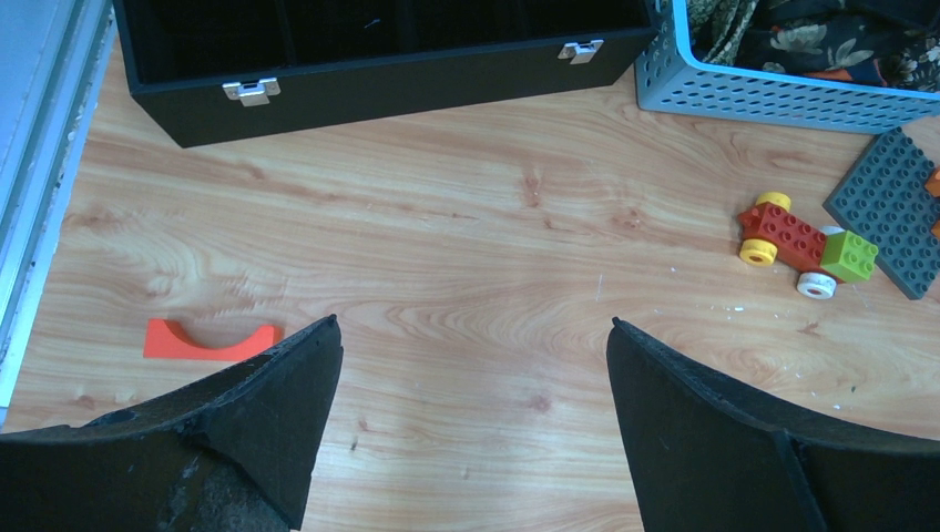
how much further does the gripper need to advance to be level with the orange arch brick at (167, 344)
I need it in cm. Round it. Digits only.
7
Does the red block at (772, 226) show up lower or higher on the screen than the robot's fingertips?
higher
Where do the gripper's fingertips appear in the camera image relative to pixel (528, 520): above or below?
above
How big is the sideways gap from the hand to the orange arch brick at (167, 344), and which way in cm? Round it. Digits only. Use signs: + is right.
-19
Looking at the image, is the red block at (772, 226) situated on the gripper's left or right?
right
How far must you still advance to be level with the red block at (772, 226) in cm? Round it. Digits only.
20
